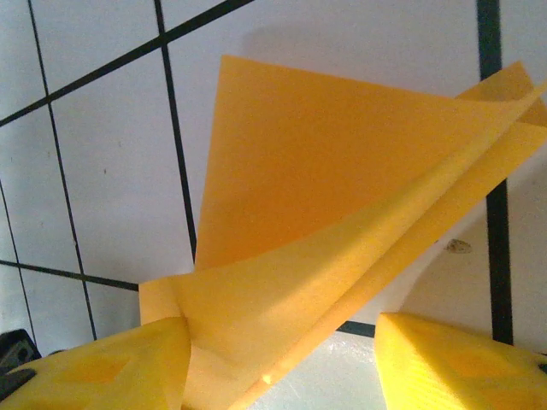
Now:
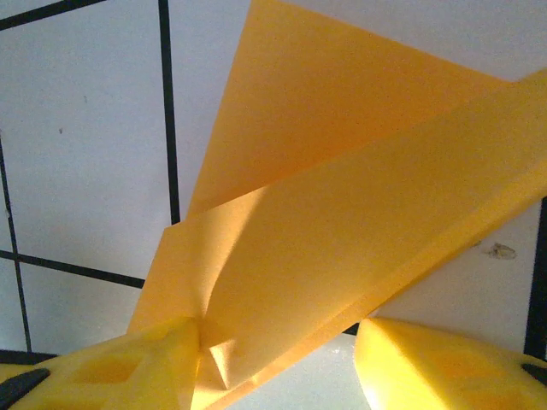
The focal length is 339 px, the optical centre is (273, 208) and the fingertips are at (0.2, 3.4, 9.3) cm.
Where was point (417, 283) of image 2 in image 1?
[394, 278]
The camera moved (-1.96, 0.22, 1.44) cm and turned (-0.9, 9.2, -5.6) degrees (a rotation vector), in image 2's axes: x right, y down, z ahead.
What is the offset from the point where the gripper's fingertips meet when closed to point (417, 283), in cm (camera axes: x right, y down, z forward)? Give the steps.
In image 1: (394, 278)
Lens distortion: small
Corrected for the turn = (394, 278) rotated by (0.9, -9.2, 5.6) degrees = (329, 278)
Shift in x = 329 − 417 = -88 px
Pixels from centre = 329 − 273 = 56 px
Depth = (focal length × move right − pixels from centre × move ahead) ÷ shift = (339 × (-1.96) − 56 × 1.44) ÷ (-88) = (-664.44 − 80.64) ÷ (-88) = -745.08 ÷ (-88) = 8.5 cm
Right of the camera = (x − centre x) × depth ÷ focal length = (417 − 273) × 8.5 ÷ 339 = 3.6 cm
Down from the camera = (y − centre y) × depth ÷ focal length = (283 − 208) × 8.5 ÷ 339 = 1.9 cm
Offset = (right, down, depth) − fingertips = (3.6, 1.9, 8.5) − (0.2, 3.4, 9.3) = (3.4, -1.5, -0.8) cm
Is that point where the fingertips would close? maybe
